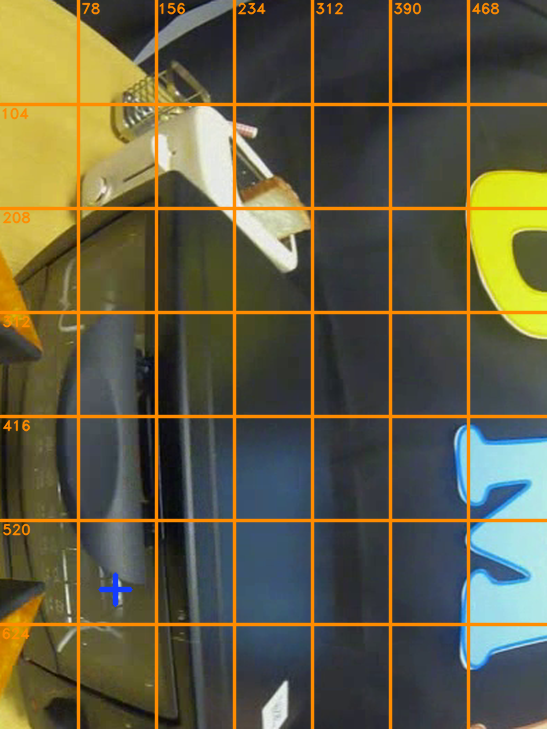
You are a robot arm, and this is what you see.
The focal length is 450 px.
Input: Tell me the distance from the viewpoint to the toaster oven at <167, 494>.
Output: That's 6.3 in.
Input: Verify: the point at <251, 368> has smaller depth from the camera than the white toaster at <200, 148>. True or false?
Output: true
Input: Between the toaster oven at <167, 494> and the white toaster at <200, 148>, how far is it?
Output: I get 10.1 in.
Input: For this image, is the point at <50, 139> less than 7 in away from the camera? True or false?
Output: false
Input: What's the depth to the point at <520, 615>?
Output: The depth is 20.7 in.
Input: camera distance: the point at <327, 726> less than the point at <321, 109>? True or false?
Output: true
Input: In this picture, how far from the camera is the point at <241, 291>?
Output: Looks like 9.6 in.
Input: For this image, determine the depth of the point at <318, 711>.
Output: About 23.3 in.
